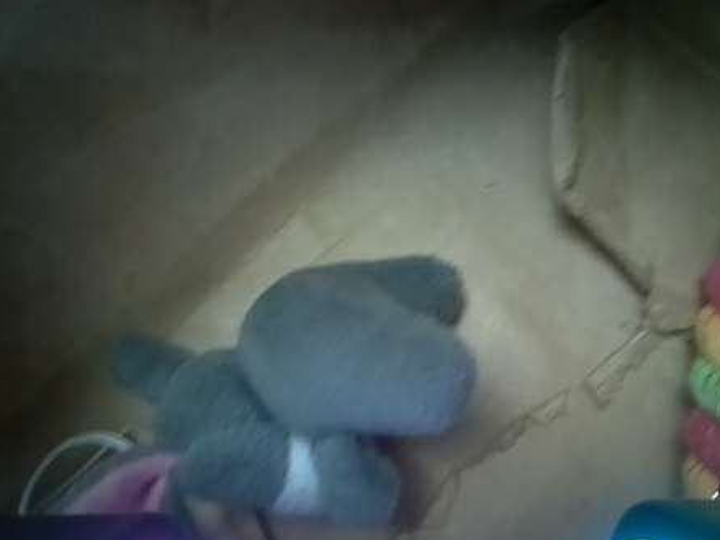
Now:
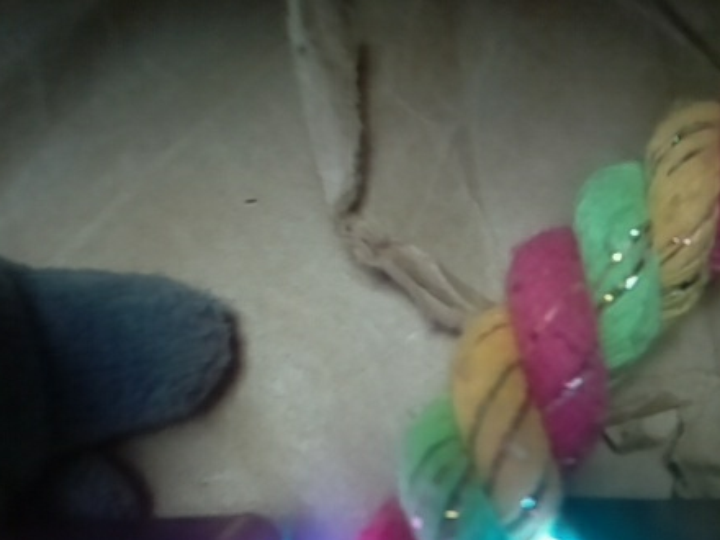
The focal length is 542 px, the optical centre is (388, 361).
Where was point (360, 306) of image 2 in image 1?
[550, 250]
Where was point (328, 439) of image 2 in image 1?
[526, 320]
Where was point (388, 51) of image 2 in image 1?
[580, 104]
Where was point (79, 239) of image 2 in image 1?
[391, 198]
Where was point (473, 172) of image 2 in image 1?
[623, 179]
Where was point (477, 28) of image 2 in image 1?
[632, 91]
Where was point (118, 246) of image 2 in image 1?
[414, 204]
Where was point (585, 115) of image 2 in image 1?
[691, 150]
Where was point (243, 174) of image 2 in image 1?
[487, 168]
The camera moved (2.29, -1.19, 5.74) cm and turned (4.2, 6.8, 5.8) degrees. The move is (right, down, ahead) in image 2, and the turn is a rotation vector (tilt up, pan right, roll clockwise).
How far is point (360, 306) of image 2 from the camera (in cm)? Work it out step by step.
In image 1: (550, 250)
Lens distortion: small
Without the rotation = (550, 250) rotated by (-4.2, -6.8, -5.8) degrees = (471, 281)
Shift in x = 471 - 360 = 111 px
Pixels from centre = 471 - 388 = 83 px
Depth = (focal length * move right - pixels from centre * move ahead) / shift = (542 * 2.29 - 83 * 5.74) / 111 = (1241.18 - 476.42) / 111 = 764.76 / 111 = 6.9 cm
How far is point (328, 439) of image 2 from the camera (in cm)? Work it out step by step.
In image 1: (526, 320)
Lens distortion: small
Without the rotation = (526, 320) rotated by (-4.2, -6.8, -5.8) degrees = (456, 350)
Shift in x = 456 - 328 = 128 px
Pixels from centre = 456 - 388 = 68 px
Depth = (focal length * move right - pixels from centre * move ahead) / shift = (542 * 2.29 - 68 * 5.74) / 128 = (1241.18 - 390.32) / 128 = 850.86 / 128 = 6.6 cm
